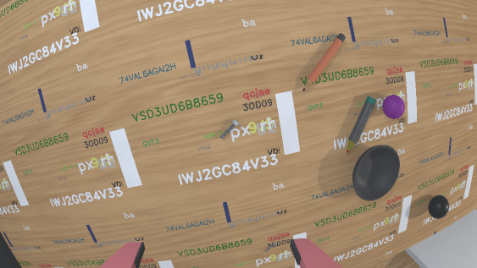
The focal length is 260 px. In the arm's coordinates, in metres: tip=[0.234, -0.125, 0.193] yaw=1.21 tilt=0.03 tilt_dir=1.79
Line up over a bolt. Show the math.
Bolt: at (230, 128)
Going straight down, the gripper lands at: (209, 122)
Error right in the image ≈ 0.030 m
Error up in the image ≈ -0.008 m
Image right, in the arm's axes = (cos(yaw), sin(yaw)) = (cos(1.21), sin(1.21)) = (0.353, 0.936)
Image up, in the arm's axes = (-sin(yaw), cos(yaw)) = (-0.936, 0.353)
Move = error right * image right + error up * image up = 0.030 * (0.353, 0.936) + (-0.008) * (-0.936, 0.353) = (0.018, 0.025) m
Goal = tip + move = (0.234, -0.125) + (0.018, 0.025) = (0.252, -0.100) m
Distance to move = sqrt(0.018^2 + 0.025^2) = 0.031 m
Lined up before moving (within 0.02 m)? 0.031 >= 0.02, so no
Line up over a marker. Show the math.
Marker: at (324, 60)
Going straight down, the gripper lands at: (209, 122)
Error right in the image ≈ 0.180 m
Error up in the image ≈ 0.099 m
Image right, in the arm's axes = (cos(yaw), sin(yaw)) = (cos(1.21), sin(1.21)) = (0.353, 0.936)
Image up, in the arm's axes = (-sin(yaw), cos(yaw)) = (-0.936, 0.353)
Move = error right * image right + error up * image up = 0.180 * (0.353, 0.936) + 0.099 * (-0.936, 0.353) = (-0.029, 0.203) m
Goal = tip + move = (0.234, -0.125) + (-0.029, 0.203) = (0.205, 0.078) m
Distance to move = sqrt((-0.029)^2 + 0.203^2) = 0.205 m
Lined up before moving (within 0.02 m)? 0.205 >= 0.02, so no
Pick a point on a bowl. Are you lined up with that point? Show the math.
Bowl: at (375, 172)
Going straight down, the gripper lands at: (209, 122)
Error right in the image ≈ 0.312 m
Error up in the image ≈ -0.099 m
Image right, in the arm's axes = (cos(yaw), sin(yaw)) = (cos(1.21), sin(1.21)) = (0.353, 0.936)
Image up, in the arm's axes = (-sin(yaw), cos(yaw)) = (-0.936, 0.353)
Move = error right * image right + error up * image up = 0.312 * (0.353, 0.936) + (-0.099) * (-0.936, 0.353) = (0.203, 0.257) m
Goal = tip + move = (0.234, -0.125) + (0.203, 0.257) = (0.437, 0.132) m
Distance to move = sqrt(0.203^2 + 0.257^2) = 0.328 m
Lined up (within 0.02 m)? 0.328 >= 0.02, so no
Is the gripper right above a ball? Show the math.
Ball: at (393, 106)
Going straight down, the gripper lands at: (209, 122)
Error right in the image ≈ 0.305 m
Error up in the image ≈ 0.033 m
Image right, in the arm's axes = (cos(yaw), sin(yaw)) = (cos(1.21), sin(1.21)) = (0.353, 0.936)
Image up, in the arm's axes = (-sin(yaw), cos(yaw)) = (-0.936, 0.353)
Move = error right * image right + error up * image up = 0.305 * (0.353, 0.936) + 0.033 * (-0.936, 0.353) = (0.077, 0.297) m
Goal = tip + move = (0.234, -0.125) + (0.077, 0.297) = (0.311, 0.172) m
Distance to move = sqrt(0.077^2 + 0.297^2) = 0.307 m
Lined up (within 0.02 m)? 0.307 >= 0.02, so no
